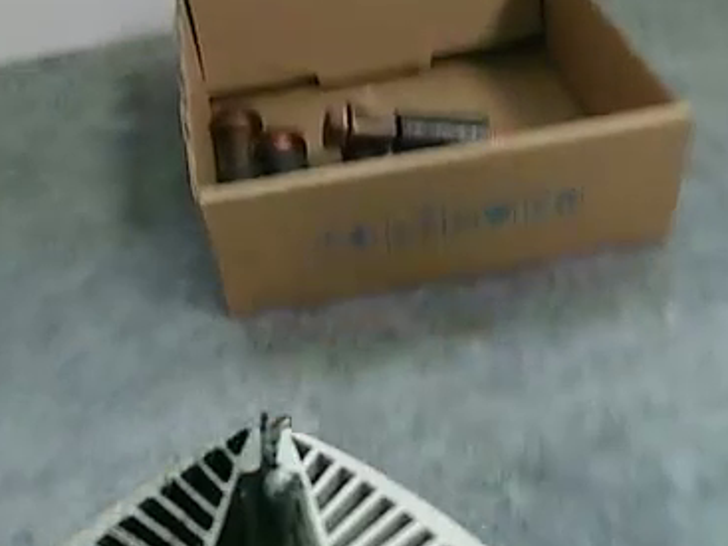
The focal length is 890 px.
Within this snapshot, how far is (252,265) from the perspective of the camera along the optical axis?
283 mm

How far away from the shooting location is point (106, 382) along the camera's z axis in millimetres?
280

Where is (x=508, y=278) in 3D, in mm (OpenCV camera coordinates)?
(48, 2, 302)

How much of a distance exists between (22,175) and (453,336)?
0.199 m

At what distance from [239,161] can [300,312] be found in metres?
0.075

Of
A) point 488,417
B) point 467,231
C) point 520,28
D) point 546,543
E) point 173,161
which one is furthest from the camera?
point 520,28

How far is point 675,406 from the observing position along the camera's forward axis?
0.258 m

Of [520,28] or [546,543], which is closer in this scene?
[546,543]

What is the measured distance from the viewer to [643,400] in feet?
0.855

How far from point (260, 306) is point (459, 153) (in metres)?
0.083

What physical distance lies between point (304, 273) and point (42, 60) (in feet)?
0.759

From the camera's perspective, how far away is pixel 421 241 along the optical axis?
0.290m

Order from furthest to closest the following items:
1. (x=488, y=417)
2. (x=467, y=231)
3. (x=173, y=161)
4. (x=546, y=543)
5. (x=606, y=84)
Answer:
(x=173, y=161) → (x=606, y=84) → (x=467, y=231) → (x=488, y=417) → (x=546, y=543)

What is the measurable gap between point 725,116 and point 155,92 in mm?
243

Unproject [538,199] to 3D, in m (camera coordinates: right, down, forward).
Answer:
(0.055, -0.023, 0.288)

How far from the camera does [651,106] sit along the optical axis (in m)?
0.301

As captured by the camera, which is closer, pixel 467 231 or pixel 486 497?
pixel 486 497

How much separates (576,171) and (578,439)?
8.4 centimetres

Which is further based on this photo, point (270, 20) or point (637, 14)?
point (637, 14)

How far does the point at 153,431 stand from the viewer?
0.865 ft

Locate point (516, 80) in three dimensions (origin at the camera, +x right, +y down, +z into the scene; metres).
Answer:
(0.065, -0.082, 0.388)

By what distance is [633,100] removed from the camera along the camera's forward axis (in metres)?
0.315

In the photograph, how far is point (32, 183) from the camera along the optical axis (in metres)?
0.363
